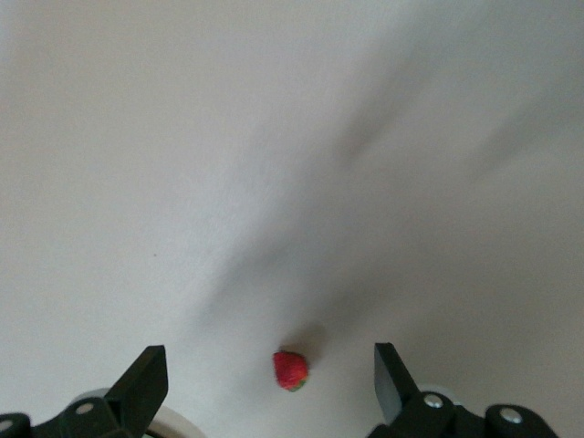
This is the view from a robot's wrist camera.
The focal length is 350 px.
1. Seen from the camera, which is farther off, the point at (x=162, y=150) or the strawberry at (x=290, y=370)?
The strawberry at (x=290, y=370)
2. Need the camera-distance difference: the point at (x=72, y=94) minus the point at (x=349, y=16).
Roughly 2.5 in
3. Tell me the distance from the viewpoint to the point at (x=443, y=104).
Roughly 8.6 in
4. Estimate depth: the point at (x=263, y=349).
Roughly 13.6 in
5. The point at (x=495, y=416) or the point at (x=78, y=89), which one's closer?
The point at (x=495, y=416)
